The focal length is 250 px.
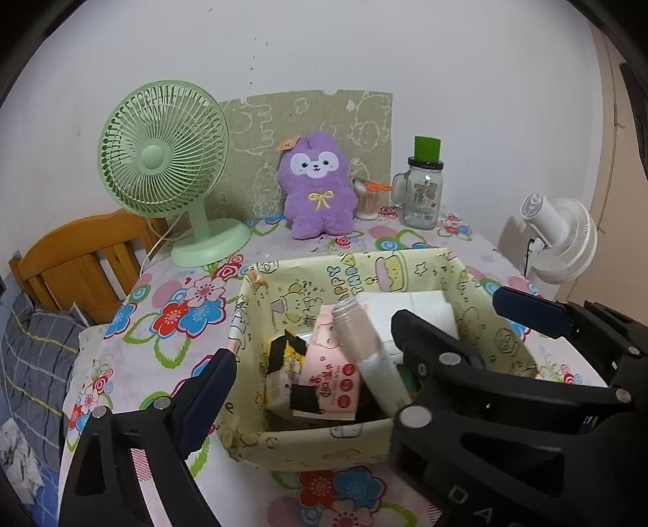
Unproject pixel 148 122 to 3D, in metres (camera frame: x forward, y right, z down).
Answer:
(0.216, -0.238, -0.215)

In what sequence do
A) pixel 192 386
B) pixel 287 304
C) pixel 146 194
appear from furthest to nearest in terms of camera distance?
pixel 146 194
pixel 287 304
pixel 192 386

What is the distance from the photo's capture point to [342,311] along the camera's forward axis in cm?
14.3

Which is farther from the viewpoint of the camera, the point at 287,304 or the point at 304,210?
the point at 304,210

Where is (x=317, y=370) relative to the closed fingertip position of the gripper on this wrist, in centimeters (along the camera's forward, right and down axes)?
(2.6, -0.5, 2.2)

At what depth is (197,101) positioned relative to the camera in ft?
0.763

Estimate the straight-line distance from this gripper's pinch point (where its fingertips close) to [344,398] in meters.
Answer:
0.039

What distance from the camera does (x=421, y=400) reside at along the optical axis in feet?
0.208

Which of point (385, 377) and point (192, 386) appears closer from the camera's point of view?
point (192, 386)

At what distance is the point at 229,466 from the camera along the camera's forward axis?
156mm

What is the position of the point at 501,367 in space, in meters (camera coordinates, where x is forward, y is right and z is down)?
(0.142, 0.128, 0.062)

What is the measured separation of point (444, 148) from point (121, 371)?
76.8cm

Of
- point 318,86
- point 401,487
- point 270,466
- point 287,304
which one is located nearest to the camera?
point 270,466

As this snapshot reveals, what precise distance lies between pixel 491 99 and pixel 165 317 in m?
0.863

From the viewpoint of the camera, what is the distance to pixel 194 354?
252mm

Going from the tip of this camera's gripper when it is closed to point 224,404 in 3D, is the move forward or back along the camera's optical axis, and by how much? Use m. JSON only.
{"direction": "back", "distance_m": 0.019}

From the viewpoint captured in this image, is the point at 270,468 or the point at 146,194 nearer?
the point at 270,468

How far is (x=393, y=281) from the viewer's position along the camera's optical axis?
0.760 ft

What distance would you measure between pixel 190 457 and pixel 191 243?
0.384 meters

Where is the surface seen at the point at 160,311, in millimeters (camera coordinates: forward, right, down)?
(313, -248, 42)

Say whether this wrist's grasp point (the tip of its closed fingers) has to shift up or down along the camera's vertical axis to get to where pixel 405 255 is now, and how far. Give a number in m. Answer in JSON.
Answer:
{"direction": "up", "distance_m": 0.060}

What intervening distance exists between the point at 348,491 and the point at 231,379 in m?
0.138

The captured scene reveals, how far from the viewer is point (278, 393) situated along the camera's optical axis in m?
0.160

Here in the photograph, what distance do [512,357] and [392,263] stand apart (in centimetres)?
13.3

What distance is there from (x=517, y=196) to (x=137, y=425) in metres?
0.936

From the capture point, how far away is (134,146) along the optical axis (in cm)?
22.5

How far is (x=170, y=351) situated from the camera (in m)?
0.255
